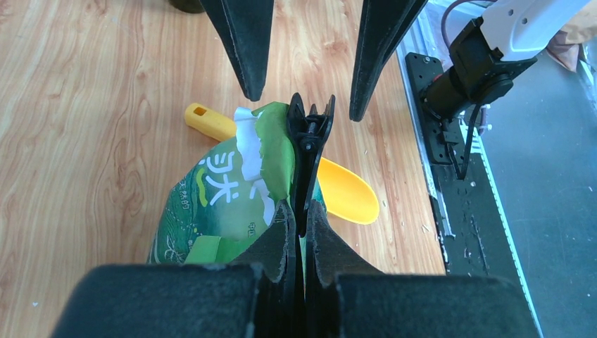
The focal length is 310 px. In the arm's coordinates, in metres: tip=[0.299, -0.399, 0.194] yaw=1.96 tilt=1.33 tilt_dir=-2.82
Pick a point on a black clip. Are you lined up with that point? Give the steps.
Black clip: pixel (310, 128)
Spot straight below the gripper: (300, 207)
Error right in the image ≈ 0.000 m
Error up in the image ≈ 0.036 m
Image right, in the arm's axes = (cos(yaw), sin(yaw)) = (cos(1.96), sin(1.96)) = (-0.379, 0.925)
Image up, in the arm's axes = (-sin(yaw), cos(yaw)) = (-0.925, -0.379)
Move = error right × image right + error up × image up = 0.000 × (-0.379, 0.925) + 0.036 × (-0.925, -0.379) = (-0.033, -0.014) m
Target = tip + move = (0.299, -0.399) + (-0.033, -0.014) = (0.266, -0.413) m
Length of the move = √((-0.033)² + (-0.014)²) = 0.036 m
Lined up (within 0.02 m)? 0.036 ≥ 0.02, so no
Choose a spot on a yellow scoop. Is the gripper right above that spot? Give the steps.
Yellow scoop: pixel (349, 195)
Spot straight below the gripper: (300, 207)
Error right in the image ≈ 0.093 m
Error up in the image ≈ 0.066 m
Image right, in the arm's axes = (cos(yaw), sin(yaw)) = (cos(1.96), sin(1.96)) = (-0.379, 0.925)
Image up, in the arm's axes = (-sin(yaw), cos(yaw)) = (-0.925, -0.379)
Move = error right × image right + error up × image up = 0.093 × (-0.379, 0.925) + 0.066 × (-0.925, -0.379) = (-0.096, 0.061) m
Target = tip + move = (0.299, -0.399) + (-0.096, 0.061) = (0.203, -0.338) m
Length of the move = √((-0.096)² + 0.061²) = 0.114 m
Lined up (within 0.02 m)? 0.114 ≥ 0.02, so no
